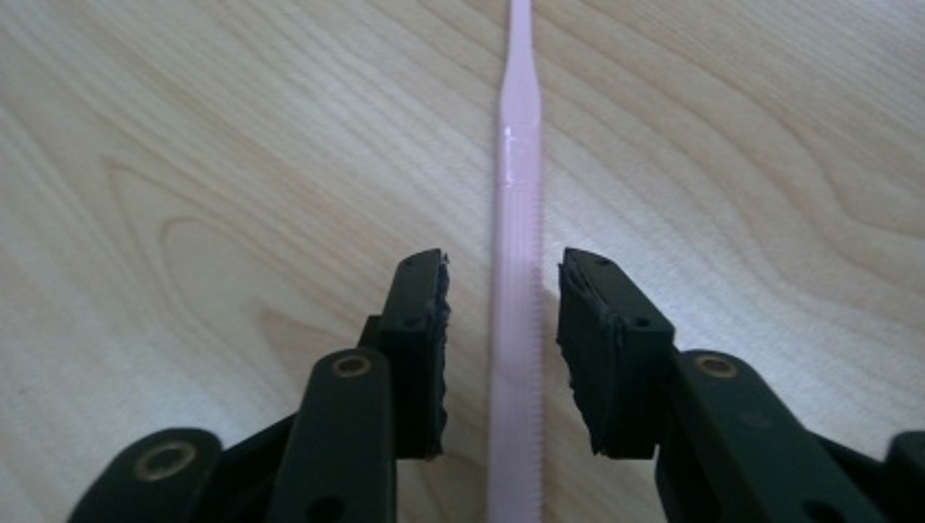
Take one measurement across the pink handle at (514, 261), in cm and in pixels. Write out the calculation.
Actual span: about 1.2 cm
Edge pixels: (494, 261), (539, 261)
Span in pixels = 539 - 494 = 45 px
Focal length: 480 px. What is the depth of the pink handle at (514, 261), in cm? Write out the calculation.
Depth = focal length * actual span / span in pixels = 480 * 1.2 / 45 = 12.8 cm
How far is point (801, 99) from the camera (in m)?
0.132
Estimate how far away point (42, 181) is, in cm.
14.7
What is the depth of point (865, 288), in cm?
12.0
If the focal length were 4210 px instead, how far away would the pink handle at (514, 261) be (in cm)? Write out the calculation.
Depth = focal length * actual span / span in pixels = 4210 * 1.2 / 45 = 112.3 cm
